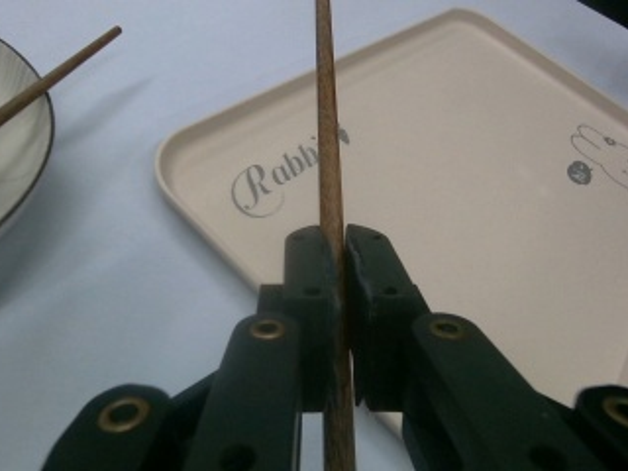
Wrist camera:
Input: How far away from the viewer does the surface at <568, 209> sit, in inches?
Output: I'd say 12.0 inches.
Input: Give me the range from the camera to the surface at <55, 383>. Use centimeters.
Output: I'd say 15.6 centimeters.
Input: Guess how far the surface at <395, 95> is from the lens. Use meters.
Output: The surface at <395, 95> sits about 0.320 meters away.
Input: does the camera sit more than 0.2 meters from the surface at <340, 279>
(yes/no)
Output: no
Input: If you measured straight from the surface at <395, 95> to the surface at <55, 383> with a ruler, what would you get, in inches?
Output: Around 11.0 inches, point to point.
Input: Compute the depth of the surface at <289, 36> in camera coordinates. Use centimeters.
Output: Looks like 32.9 centimeters.
